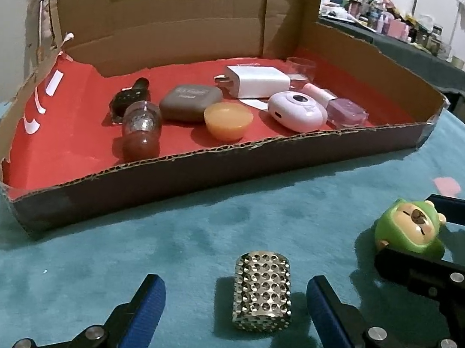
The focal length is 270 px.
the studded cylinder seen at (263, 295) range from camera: 4 inches
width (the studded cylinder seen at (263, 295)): 1 inch
